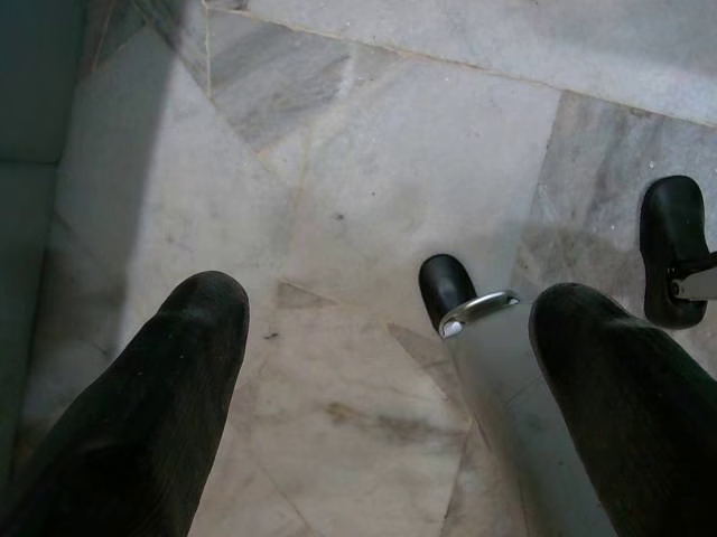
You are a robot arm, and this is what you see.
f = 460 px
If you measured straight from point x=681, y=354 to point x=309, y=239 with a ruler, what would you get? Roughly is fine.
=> 58 cm
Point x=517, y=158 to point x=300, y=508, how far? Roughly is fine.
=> 60 cm
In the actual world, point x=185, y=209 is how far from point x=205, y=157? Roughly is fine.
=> 8 cm
